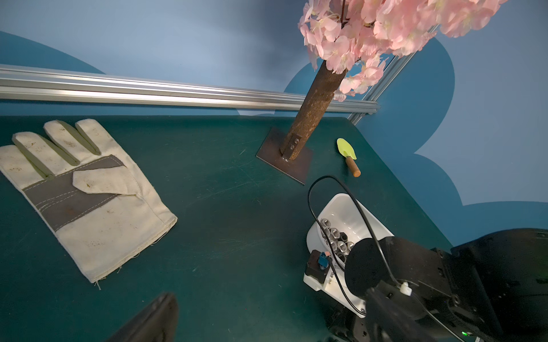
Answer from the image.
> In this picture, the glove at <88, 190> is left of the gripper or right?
left
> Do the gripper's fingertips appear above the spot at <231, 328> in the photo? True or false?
true
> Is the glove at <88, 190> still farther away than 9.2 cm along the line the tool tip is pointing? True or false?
true
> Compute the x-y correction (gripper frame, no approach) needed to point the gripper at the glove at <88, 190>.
left by 27.0 cm and down by 4.9 cm
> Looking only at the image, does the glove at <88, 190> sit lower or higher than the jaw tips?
higher
